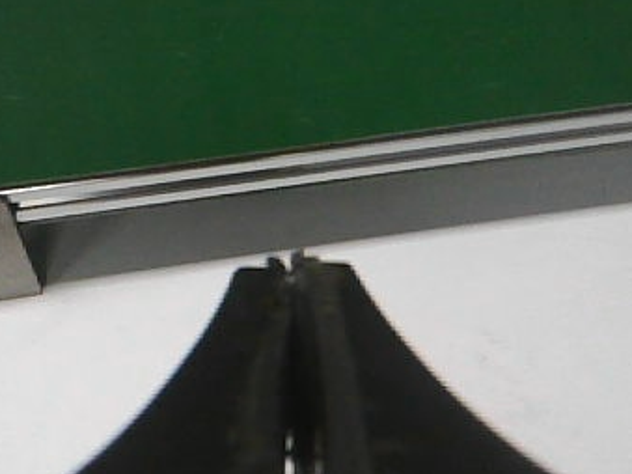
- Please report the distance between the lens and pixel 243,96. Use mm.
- around 329 millimeters
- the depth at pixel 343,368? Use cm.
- around 8.9 centimeters
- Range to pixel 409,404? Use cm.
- around 8.3 centimeters
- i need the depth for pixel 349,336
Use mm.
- around 95 millimeters
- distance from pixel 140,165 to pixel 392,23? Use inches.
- around 4.5 inches
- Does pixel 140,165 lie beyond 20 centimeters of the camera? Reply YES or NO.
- YES
